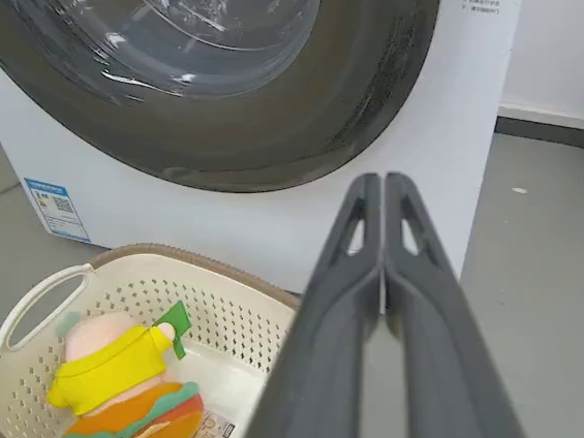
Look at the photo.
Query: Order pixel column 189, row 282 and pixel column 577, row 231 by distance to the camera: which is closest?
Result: pixel column 189, row 282
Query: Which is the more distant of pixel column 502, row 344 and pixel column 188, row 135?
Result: pixel column 502, row 344
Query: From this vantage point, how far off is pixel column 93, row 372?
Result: 56.2 centimeters
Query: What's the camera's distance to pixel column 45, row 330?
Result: 57.9 centimeters
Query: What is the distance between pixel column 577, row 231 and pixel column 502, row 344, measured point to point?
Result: 26.9 centimeters
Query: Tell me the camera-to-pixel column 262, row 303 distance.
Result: 58.3 centimeters
